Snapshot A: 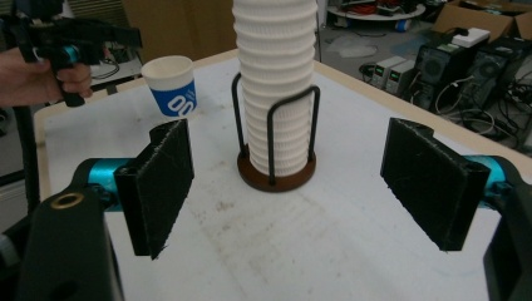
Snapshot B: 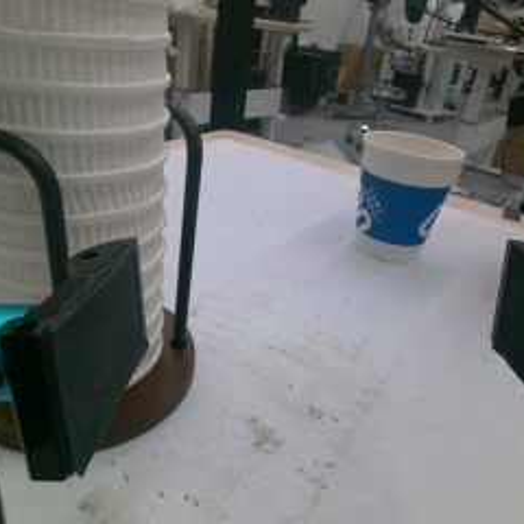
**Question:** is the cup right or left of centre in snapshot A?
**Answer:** left

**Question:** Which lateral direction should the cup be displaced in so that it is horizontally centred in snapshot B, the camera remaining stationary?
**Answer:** left

